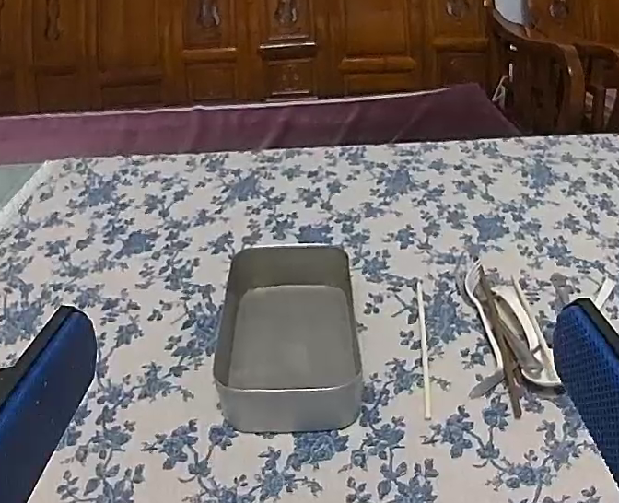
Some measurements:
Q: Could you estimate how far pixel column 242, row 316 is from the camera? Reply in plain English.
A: Approximately 0.591 meters.
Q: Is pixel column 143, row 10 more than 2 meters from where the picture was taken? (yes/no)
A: No.
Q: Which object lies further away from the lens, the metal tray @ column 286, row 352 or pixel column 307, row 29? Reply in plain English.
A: Pixel column 307, row 29 is the farther one.
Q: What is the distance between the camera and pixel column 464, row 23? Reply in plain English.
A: The camera is 1.458 meters from pixel column 464, row 23.
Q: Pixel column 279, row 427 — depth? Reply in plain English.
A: Around 0.460 meters.
